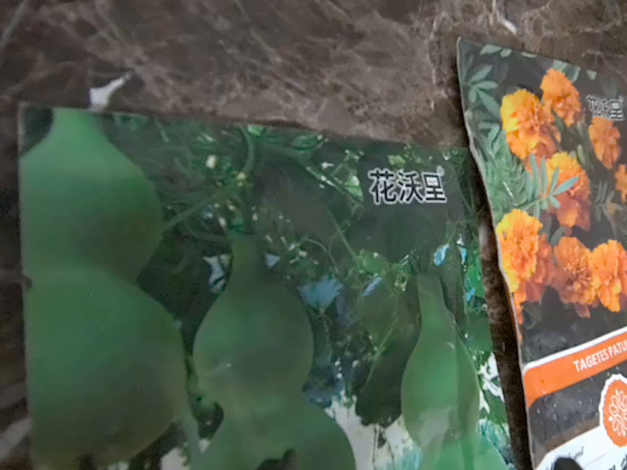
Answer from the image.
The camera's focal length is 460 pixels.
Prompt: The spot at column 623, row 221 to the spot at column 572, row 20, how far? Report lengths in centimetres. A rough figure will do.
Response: Just about 9 cm.

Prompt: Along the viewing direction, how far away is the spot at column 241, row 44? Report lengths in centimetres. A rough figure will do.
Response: That's 12 cm.

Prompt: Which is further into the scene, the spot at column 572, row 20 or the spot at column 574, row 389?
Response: Looks like the spot at column 572, row 20.

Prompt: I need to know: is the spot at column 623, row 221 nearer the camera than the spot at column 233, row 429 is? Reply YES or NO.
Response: NO.

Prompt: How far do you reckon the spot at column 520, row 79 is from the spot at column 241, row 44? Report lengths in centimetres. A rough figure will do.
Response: My estimate is 10 cm.

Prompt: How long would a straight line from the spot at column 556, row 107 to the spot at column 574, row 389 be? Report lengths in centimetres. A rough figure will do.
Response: About 10 cm.

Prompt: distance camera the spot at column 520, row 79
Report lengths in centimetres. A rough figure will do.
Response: 16 cm from the camera.

